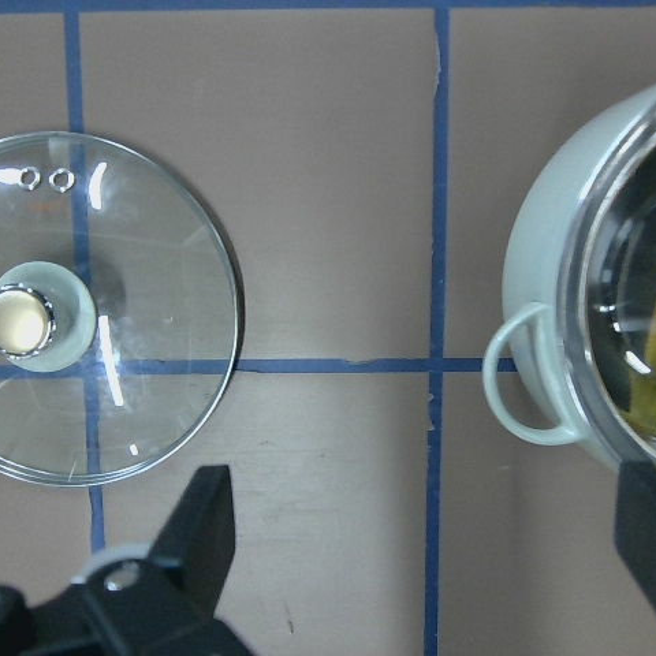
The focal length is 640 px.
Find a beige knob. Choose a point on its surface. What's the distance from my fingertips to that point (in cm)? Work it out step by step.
Where the fingertips would meet: at (423, 481), depth: about 15.9 cm
Beige knob: at (15, 315), depth: about 37.0 cm
Forward = object depth - fingertip depth = 37.0 - 15.9 = 21.1 cm
Right of the fingertips: about -22.1 cm
Down from the fingertips: about -4.5 cm
Total distance = sqrt(forward^2 + right^2 + down^2) = sqrt(21.1^2 + (-22.1)^2 + (-4.5)^2) = 30.9 cm
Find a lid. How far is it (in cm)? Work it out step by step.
Pixel: (85, 286)
Opposite edges: (84, 135), (84, 484)
Size in the image = 484 - 135 = 349 px
Physical size: about 23.6 cm
Distance = focal length * physical size / size in the image = 640 * 23.6 / 349 = 43.3 cm
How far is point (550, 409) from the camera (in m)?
0.32
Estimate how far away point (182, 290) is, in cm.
42.8
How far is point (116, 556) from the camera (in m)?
0.45
